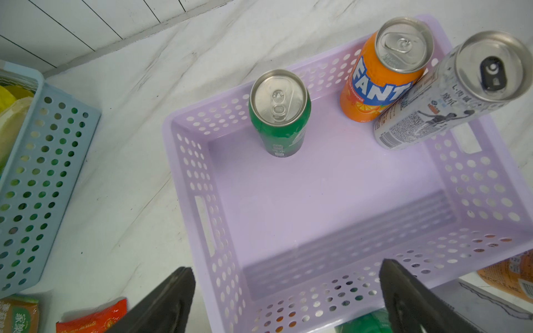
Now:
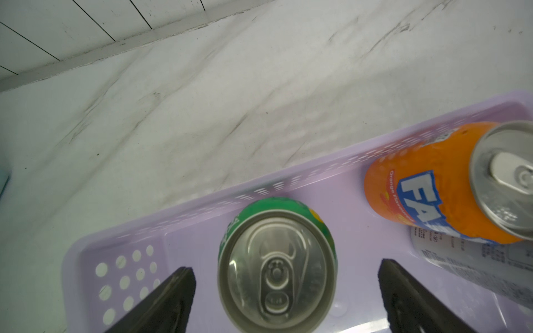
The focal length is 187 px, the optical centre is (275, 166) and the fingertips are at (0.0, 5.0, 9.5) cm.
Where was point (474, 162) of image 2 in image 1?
[376, 39]
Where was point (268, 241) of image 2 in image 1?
[274, 84]
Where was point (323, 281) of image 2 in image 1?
[301, 102]
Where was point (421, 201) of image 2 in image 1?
[360, 77]
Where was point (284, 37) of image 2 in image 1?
[281, 7]
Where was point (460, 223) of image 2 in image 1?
[376, 77]
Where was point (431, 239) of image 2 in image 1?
[382, 124]
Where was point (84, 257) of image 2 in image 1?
[172, 125]
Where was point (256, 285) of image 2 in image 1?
[269, 103]
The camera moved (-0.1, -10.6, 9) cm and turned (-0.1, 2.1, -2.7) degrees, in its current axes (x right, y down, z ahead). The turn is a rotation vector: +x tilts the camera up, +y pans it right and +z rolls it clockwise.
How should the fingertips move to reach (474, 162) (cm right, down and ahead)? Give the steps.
Same point in image 1: (376, 39)
Lens distortion: small, but non-square pixels can throw off triangulation
Depth ≈ 8.9 cm
Right of the camera = (x - centre x) × depth / focal length = (474 - 275) × 8.9 / 187 = 9.5 cm
Down from the camera = (y - centre y) × depth / focal length = (162 - 166) × 8.9 / 187 = -0.2 cm
From the fingertips = (right, down, depth) - fingertips = (9.5, -0.2, 8.9) - (0.0, 5.0, 9.5) = (9.5, -5.2, -0.6) cm
If I closed now, would that point be between the fingertips? no
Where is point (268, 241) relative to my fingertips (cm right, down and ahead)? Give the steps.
Same point in image 1: (274, 84)
Lens distortion: small, but non-square pixels can throw off triangulation
Depth ≈ 8.5 cm
Right of the camera ≈ -0.3 cm
Down from the camera ≈ 3.2 cm
From the fingertips = (right, down, depth) - fingertips = (-0.3, 3.2, 8.5) - (0.0, 5.0, 9.5) = (-0.3, -1.8, -1.0) cm
If I closed now, would that point be between the fingertips? no
